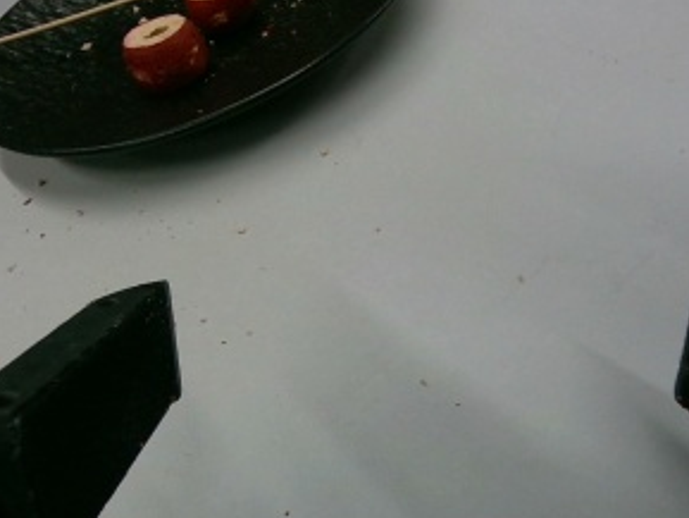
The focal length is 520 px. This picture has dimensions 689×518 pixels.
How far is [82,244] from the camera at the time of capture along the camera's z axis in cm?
18.5

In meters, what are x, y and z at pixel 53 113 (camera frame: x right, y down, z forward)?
(-0.116, -0.058, 0.213)

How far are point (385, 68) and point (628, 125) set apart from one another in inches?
3.65

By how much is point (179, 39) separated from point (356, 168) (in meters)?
0.087

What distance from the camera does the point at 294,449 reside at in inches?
4.75

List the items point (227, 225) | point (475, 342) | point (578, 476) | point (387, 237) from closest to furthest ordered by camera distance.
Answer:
point (578, 476), point (475, 342), point (387, 237), point (227, 225)

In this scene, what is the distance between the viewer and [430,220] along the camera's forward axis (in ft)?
0.493

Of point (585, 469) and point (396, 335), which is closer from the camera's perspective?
point (585, 469)

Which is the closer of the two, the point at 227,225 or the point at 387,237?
the point at 387,237

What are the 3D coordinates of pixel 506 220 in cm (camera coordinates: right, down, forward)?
(4.6, -1.1, 14.3)

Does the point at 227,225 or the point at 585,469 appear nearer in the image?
the point at 585,469

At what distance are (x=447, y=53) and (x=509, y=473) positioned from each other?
0.154 metres

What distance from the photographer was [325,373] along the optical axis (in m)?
0.130

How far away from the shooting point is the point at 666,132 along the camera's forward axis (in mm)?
146

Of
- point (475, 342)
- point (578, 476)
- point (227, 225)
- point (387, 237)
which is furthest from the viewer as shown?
point (227, 225)

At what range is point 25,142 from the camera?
0.194m

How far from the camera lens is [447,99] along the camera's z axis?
0.594 ft

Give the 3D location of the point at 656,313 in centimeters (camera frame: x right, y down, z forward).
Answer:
(7.3, 1.3, 11.5)

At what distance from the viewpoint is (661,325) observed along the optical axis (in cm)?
11.4

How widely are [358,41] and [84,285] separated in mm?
142

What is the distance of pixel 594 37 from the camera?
0.181 meters
